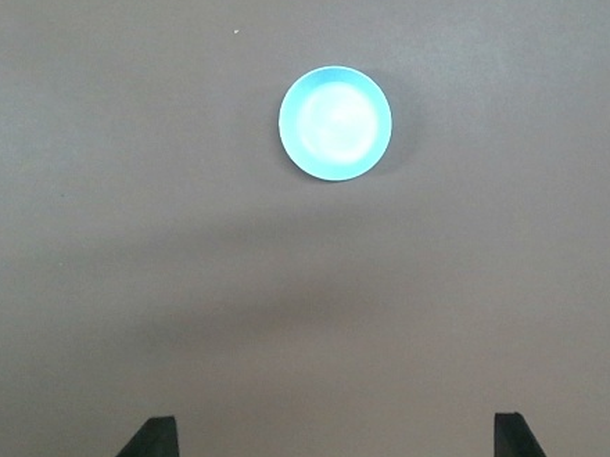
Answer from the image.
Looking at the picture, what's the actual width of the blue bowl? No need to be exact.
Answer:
12 cm
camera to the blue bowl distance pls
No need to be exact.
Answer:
60 cm
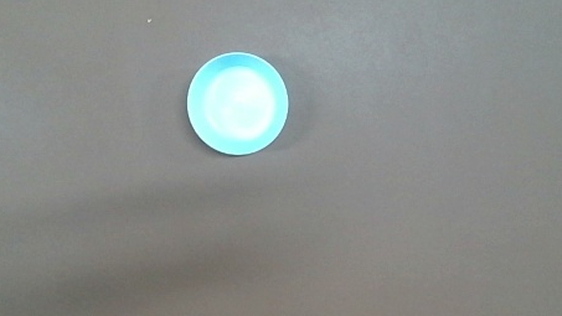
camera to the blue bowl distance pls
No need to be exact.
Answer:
60 cm
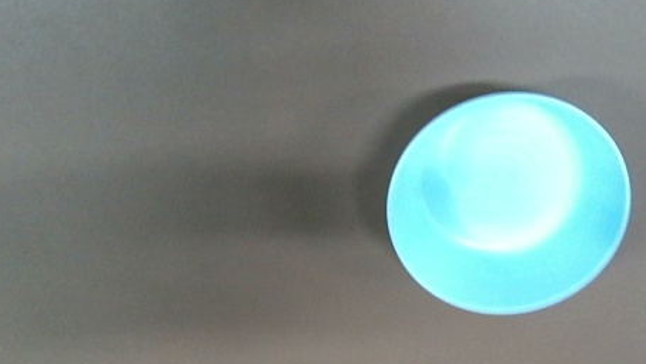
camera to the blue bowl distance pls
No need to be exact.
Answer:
31 cm
